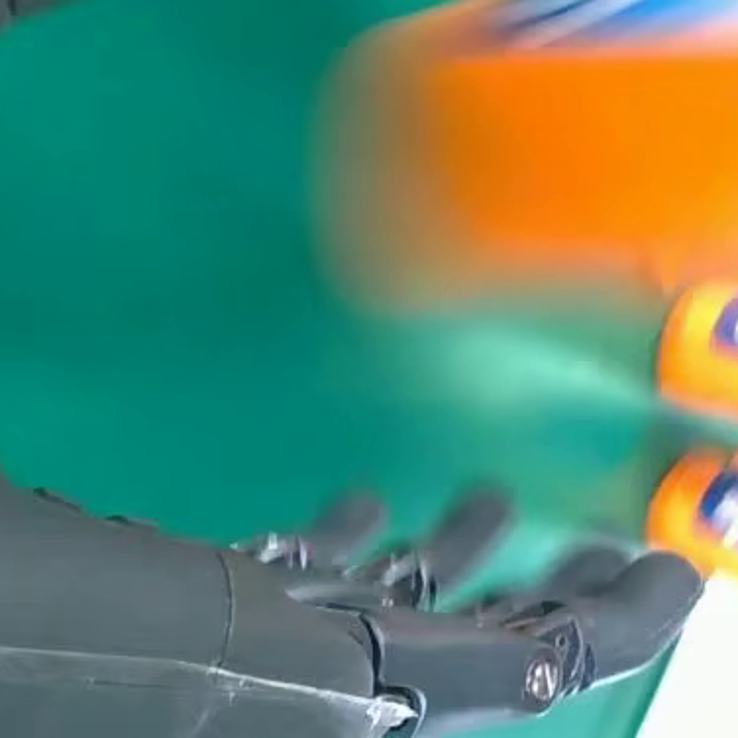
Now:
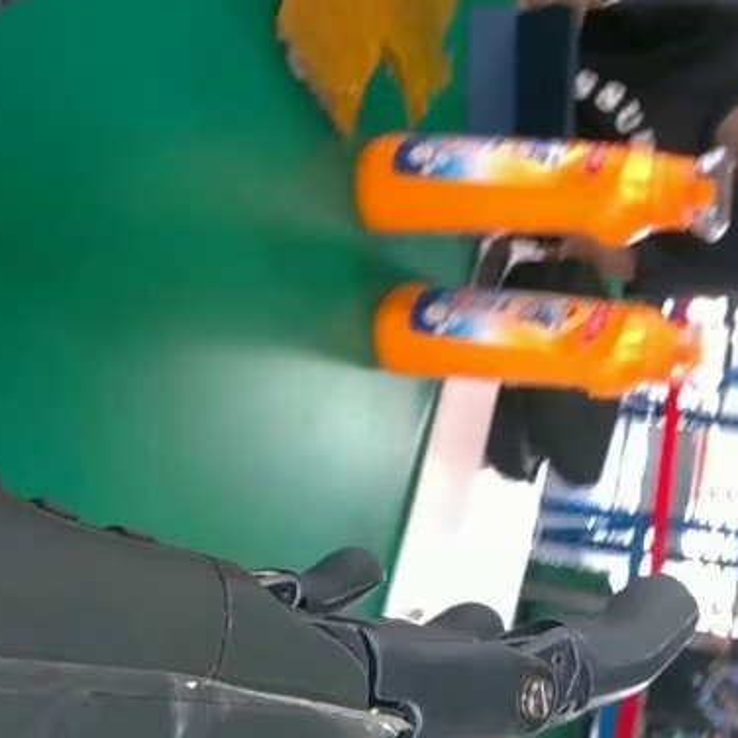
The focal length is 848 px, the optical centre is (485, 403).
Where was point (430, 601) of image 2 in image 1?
out of view
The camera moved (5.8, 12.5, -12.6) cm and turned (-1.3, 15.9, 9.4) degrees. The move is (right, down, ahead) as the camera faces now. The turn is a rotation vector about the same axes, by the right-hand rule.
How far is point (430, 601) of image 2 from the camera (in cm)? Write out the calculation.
Same point in image 1: out of view, so can't triangulate
Depth ≈ 97.9 cm
